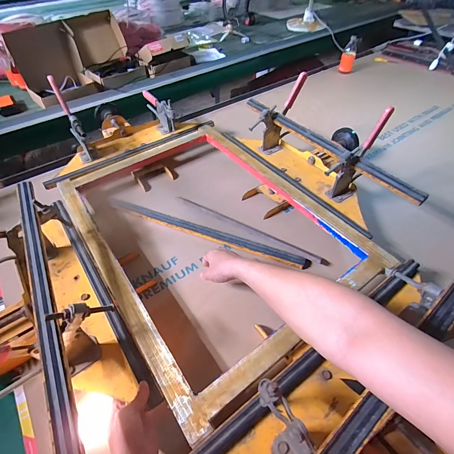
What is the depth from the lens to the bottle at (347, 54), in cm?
147.0
